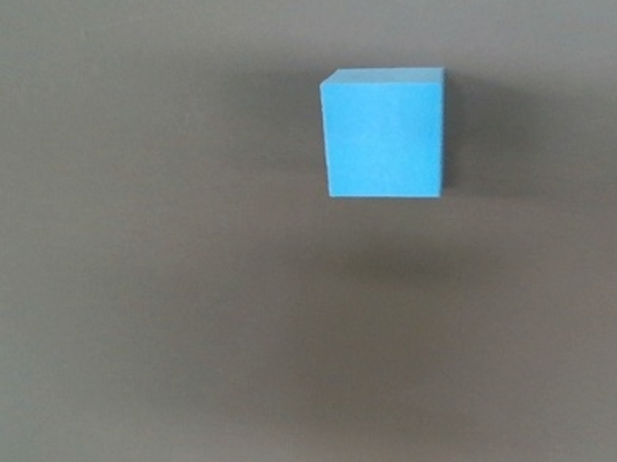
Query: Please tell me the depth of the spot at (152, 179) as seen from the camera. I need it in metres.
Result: It's 0.421 metres away.
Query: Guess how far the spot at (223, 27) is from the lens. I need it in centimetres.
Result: The depth is 37.3 centimetres.
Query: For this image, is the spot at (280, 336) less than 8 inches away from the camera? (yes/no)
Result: no
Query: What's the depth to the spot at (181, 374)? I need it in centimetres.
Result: Around 48.2 centimetres.
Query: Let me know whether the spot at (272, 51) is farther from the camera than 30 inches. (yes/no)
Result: no
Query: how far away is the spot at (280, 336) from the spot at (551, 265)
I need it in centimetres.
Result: It's about 19.8 centimetres.
